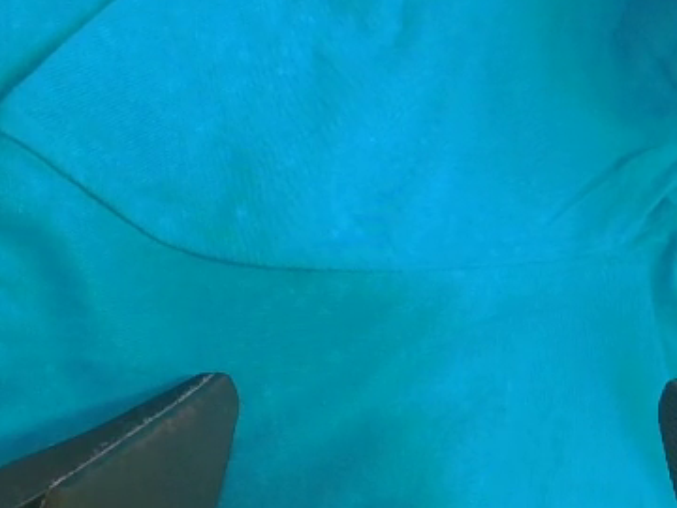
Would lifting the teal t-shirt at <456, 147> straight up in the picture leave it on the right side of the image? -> yes
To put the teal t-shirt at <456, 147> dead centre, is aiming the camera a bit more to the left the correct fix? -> no
